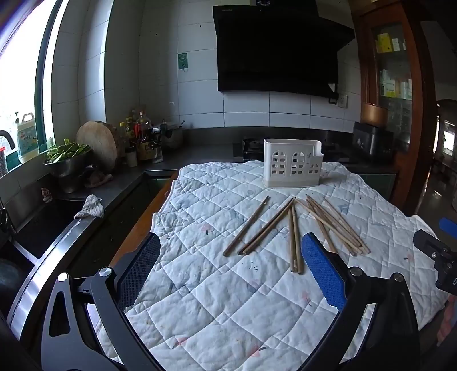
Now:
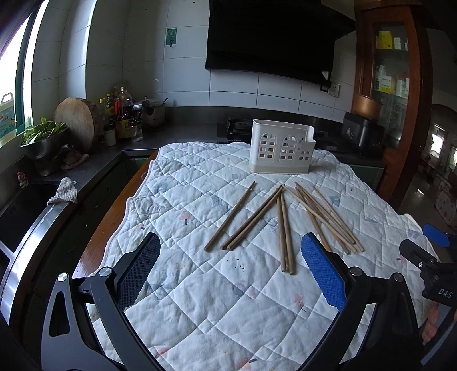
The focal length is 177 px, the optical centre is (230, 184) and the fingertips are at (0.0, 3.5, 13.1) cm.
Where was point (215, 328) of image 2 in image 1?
[230, 320]
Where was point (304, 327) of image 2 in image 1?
[310, 320]
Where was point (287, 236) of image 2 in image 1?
[297, 242]
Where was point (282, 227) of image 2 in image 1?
[293, 234]
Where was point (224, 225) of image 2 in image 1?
[240, 234]
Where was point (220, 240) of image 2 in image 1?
[237, 247]
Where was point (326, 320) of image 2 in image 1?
[331, 315]
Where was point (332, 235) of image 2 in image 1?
[339, 240]
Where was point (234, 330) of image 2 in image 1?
[247, 322]
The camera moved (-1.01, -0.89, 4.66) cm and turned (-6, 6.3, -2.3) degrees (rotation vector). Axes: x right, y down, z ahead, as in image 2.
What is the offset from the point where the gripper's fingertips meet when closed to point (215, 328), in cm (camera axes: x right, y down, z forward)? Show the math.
Same point in image 1: (230, 320)
Lens distortion: too large to triangulate
Depth by eye ≈ 15.7 cm
Right of the camera ≈ -1.8 cm
Down from the camera ≈ 17.1 cm
Offset = (right, down, depth) - fingertips = (-1.8, 17.1, 15.7) - (0.0, 3.5, 13.1) = (-1.8, 13.6, 2.6) cm
Between the fingers? no
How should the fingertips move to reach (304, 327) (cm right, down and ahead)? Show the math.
Same point in image 1: (310, 320)
Lens distortion: too large to triangulate
Depth by eye ≈ 15.2 cm
Right of the camera ≈ 9.3 cm
Down from the camera ≈ 18.0 cm
Offset = (right, down, depth) - fingertips = (9.3, 18.0, 15.2) - (0.0, 3.5, 13.1) = (9.3, 14.5, 2.1) cm
Between the fingers? no
